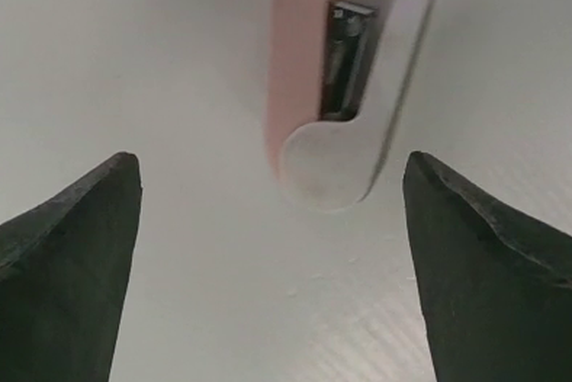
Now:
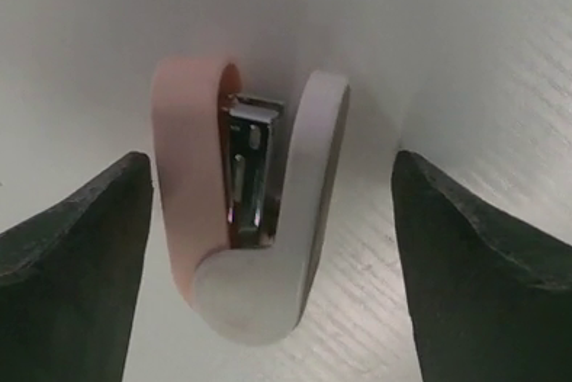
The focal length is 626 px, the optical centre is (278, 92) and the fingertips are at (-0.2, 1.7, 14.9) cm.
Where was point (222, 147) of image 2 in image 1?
[327, 30]
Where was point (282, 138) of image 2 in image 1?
[374, 33]
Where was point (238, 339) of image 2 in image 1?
[315, 204]
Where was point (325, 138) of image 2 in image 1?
[412, 33]
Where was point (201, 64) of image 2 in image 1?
out of view
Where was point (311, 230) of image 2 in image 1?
[393, 105]
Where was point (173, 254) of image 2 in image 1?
[268, 126]
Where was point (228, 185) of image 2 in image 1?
[325, 66]
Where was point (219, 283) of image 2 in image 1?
[305, 152]
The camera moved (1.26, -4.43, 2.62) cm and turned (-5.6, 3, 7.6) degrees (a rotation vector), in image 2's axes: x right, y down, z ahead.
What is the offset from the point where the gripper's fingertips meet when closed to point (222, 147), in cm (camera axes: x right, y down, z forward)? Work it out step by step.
Same point in image 1: (327, 30)
Lens distortion: small
With the camera's turn undone = (327, 30) rotated by (5.6, -3, -7.6) degrees = (282, -36)
Parallax in y = -36 - 147 = -183 px
Pixels from centre = -36 - 92 = -128 px
Depth = (focal length * move down - pixels from centre * move ahead) / parallax = (626 * (-4.43) - (-128) * 2.62) / (-183) = (-2773.18 - (-335.36)) / (-183) = -2437.82 / (-183) = 13.3 cm
Right of the camera = (x - centre x) * depth / focal length = (222 - 278) * 13.3 / 626 = -1.2 cm
Down from the camera = (y - centre y) * depth / focal length = (147 - 92) * 13.3 / 626 = 1.2 cm
Offset = (right, down, depth) - fingertips = (-1.2, 1.2, 13.3) - (-0.2, 1.7, 14.9) = (-1.0, -0.5, -1.6) cm
Would the fingertips close on that exact spot? maybe
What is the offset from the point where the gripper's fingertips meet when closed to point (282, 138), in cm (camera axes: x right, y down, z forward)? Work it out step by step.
Same point in image 1: (374, 33)
Lens distortion: small
With the camera's turn undone = (374, 33) rotated by (5.6, -3, -7.6) degrees = (329, -39)
Parallax in y = -39 - 138 = -177 px
Pixels from centre = -39 - 92 = -131 px
Depth = (focal length * move down - pixels from centre * move ahead) / parallax = (626 * (-4.43) - (-131) * 2.62) / (-177) = (-2773.18 - (-343.22)) / (-177) = -2429.96 / (-177) = 13.7 cm
Right of the camera = (x - centre x) * depth / focal length = (282 - 278) * 13.7 / 626 = 0.1 cm
Down from the camera = (y - centre y) * depth / focal length = (138 - 92) * 13.7 / 626 = 1.0 cm
Offset = (right, down, depth) - fingertips = (0.1, 1.0, 13.7) - (-0.2, 1.7, 14.9) = (0.3, -0.7, -1.2) cm
Would the fingertips close on that exact spot? maybe
